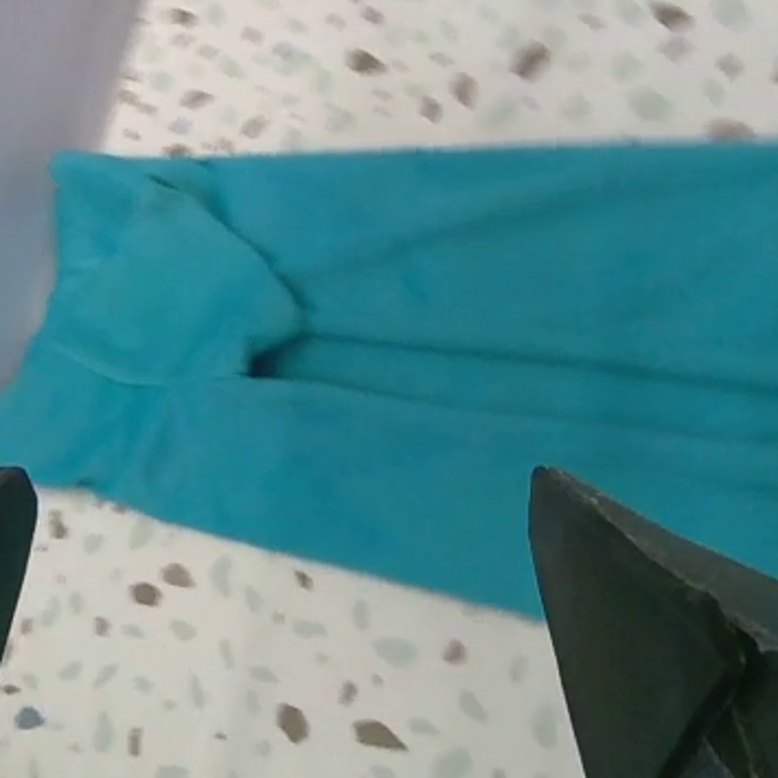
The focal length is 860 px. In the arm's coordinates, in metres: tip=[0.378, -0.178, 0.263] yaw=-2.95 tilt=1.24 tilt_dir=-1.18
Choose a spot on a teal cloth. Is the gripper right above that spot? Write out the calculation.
Teal cloth: pixel (318, 356)
Where the gripper would land: (601, 580)
Error right in the image ~ -0.133 m
Error up in the image ~ 0.121 m
Image right, in the arm's axes = (cos(yaw), sin(yaw)) = (cos(-2.95), sin(-2.95)) = (-0.982, -0.190)
Image up, in the arm's axes = (-sin(yaw), cos(yaw)) = (0.190, -0.982)
Move = error right * image right + error up * image up = -0.133 * (-0.982, -0.190) + 0.121 * (0.190, -0.982) = (0.154, -0.094) m
Target = tip + move = (0.378, -0.178) + (0.154, -0.094) = (0.532, -0.272) m
Length of the move = sqrt(0.154**2 + (-0.094)**2) = 0.180 m
Lined up (within 0.02 m)? 0.180 >= 0.02, so no
